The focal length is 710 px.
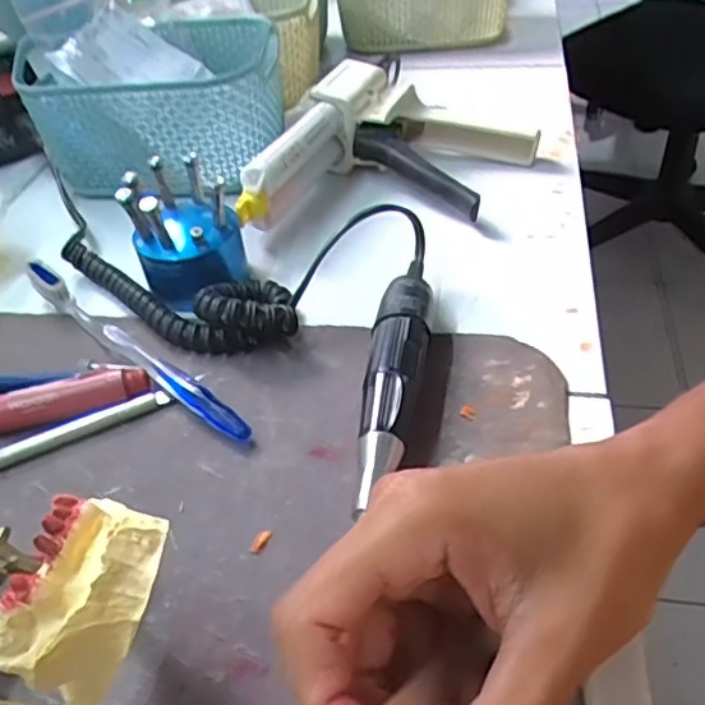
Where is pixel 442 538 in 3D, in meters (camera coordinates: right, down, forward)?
(0.024, 0.049, 0.186)

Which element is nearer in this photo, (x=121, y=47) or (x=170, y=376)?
(x=170, y=376)

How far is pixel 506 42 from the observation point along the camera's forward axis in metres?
0.688

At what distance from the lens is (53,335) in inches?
15.33

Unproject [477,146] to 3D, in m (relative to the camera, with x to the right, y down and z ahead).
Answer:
(0.085, -0.140, 0.485)

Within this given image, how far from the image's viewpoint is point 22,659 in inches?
7.34

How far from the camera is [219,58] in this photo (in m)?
0.531

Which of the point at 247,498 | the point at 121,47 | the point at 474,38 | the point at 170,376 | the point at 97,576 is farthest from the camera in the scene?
the point at 474,38

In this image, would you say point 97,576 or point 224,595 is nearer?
point 97,576

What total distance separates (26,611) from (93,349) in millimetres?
210

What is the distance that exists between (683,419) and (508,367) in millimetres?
102

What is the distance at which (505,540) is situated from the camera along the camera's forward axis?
0.618 ft

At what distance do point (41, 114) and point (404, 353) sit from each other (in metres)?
0.305

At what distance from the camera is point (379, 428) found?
0.291 meters

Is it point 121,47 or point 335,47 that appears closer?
point 121,47

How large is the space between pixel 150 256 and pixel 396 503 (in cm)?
24.7

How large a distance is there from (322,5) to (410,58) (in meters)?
0.106

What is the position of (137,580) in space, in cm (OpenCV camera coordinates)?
(-5.9, 6.2, 19.5)

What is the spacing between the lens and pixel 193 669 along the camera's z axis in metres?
0.245

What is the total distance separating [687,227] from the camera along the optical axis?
63.58 inches

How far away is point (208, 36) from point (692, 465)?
0.448 metres

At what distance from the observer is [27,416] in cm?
33.0

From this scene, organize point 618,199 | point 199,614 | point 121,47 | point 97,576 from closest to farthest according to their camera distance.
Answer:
point 97,576, point 199,614, point 121,47, point 618,199
